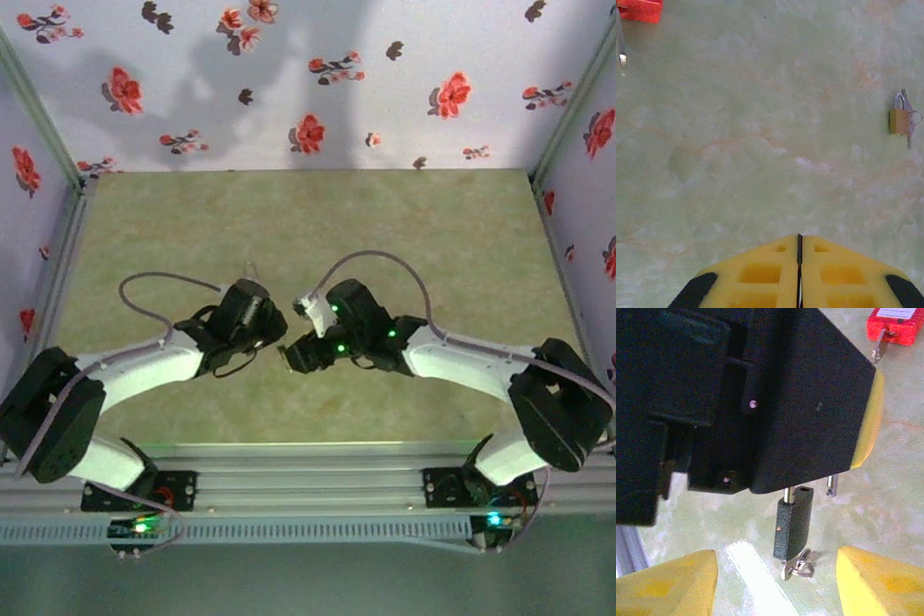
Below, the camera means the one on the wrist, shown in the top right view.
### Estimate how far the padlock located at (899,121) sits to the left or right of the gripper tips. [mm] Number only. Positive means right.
+96

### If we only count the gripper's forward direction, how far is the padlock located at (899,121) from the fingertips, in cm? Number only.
16.4

